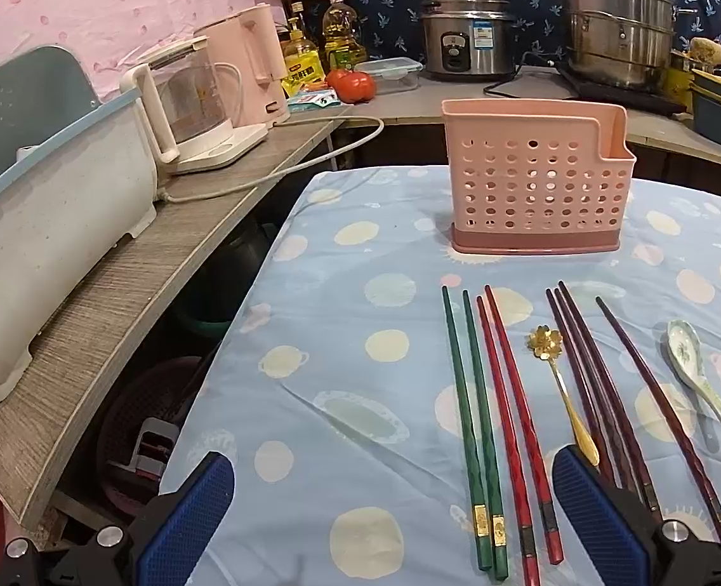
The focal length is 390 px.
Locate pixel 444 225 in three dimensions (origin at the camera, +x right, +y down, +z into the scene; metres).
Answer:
(0.095, -0.079, 0.434)

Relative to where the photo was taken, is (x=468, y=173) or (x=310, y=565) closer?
(x=310, y=565)

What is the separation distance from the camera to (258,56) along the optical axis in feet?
1.91

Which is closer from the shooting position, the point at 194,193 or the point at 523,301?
the point at 523,301

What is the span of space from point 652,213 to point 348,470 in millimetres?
472

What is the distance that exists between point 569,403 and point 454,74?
34.81 inches

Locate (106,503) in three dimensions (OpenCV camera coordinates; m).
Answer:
(-0.418, 0.318, 0.459)

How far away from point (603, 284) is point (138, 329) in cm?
43.0

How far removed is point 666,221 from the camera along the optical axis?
1.233 ft

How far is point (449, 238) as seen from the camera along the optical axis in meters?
0.41

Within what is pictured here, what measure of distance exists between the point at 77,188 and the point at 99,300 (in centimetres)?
12.6

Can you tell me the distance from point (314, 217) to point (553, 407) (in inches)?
14.61

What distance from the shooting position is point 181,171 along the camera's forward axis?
57.7 cm

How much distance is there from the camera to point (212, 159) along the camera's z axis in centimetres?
54.3

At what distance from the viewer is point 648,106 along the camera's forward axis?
0.64 metres

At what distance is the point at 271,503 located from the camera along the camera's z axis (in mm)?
226

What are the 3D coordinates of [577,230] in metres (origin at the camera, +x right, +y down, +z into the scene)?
(0.218, -0.069, 0.349)

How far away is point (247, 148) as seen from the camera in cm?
58.7

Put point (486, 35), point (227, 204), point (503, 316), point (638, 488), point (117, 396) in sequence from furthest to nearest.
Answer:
1. point (486, 35)
2. point (117, 396)
3. point (227, 204)
4. point (503, 316)
5. point (638, 488)

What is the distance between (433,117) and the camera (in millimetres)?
669

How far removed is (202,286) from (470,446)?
55.3 cm

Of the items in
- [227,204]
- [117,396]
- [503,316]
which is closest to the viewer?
[503,316]

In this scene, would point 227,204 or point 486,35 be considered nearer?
point 227,204
